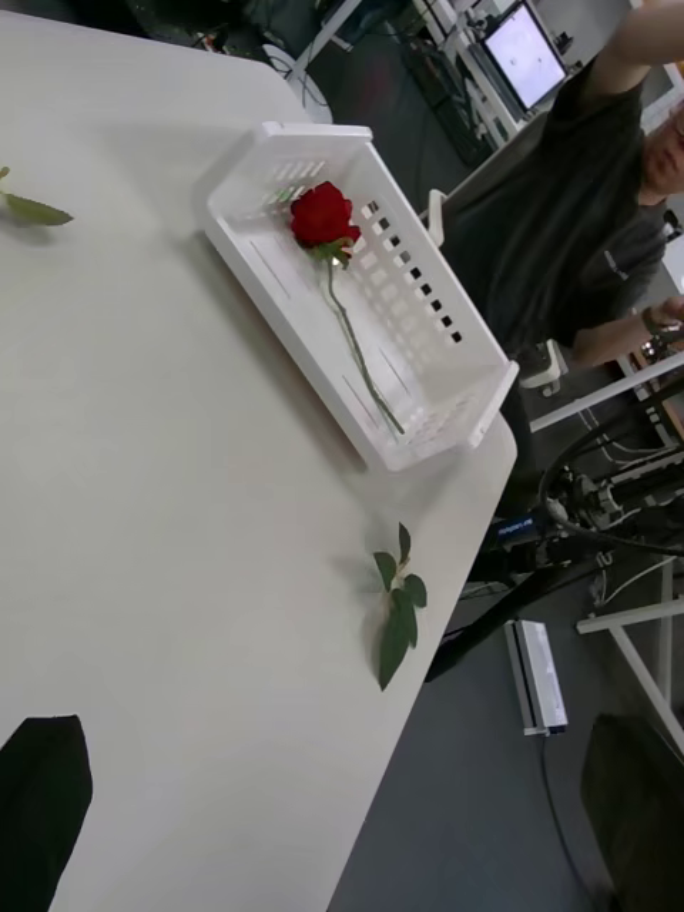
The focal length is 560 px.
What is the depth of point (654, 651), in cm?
302.2
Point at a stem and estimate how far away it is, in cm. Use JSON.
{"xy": [355, 346], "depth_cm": 68.7}
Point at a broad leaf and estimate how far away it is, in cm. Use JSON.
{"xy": [388, 567], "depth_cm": 54.5}
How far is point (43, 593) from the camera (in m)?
0.334
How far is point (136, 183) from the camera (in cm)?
52.8
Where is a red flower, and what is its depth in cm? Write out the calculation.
Pixel: (324, 214)
Opposite edges: (292, 216), (351, 212)
Apparent size = sqrt((351 - 292)^2 + (216 - 212)^2) = 59 px
Physical size ≈ 7.4 cm
Distance = focal length * physical size / apparent size = 560 * 7.4 / 59 = 70.2 cm
